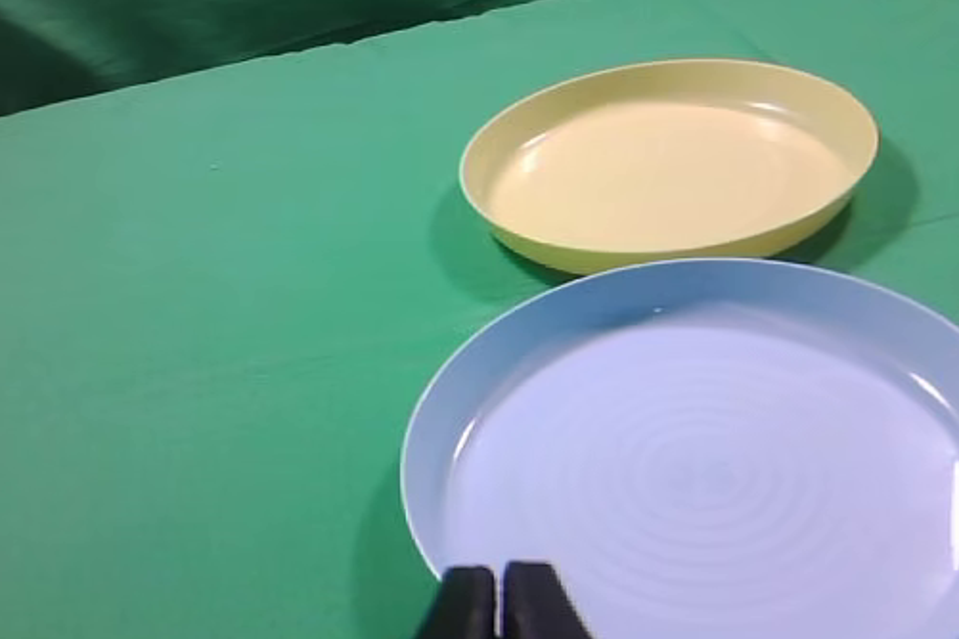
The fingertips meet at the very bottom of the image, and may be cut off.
Question: Quick one: is the yellow plate at [669, 159] leftward of the tool tip? (Y/N)
Answer: N

Question: Left or right of the claw is the blue plate at [734, 477]?
Answer: Right

Question: How far is the blue plate at [734, 477] beyond where the jaws currently end, along the gripper axis?
Answer: 0.187m

Question: What's the along-axis gap between the gripper tips and the yellow plate at [669, 159]?
Answer: 0.410m

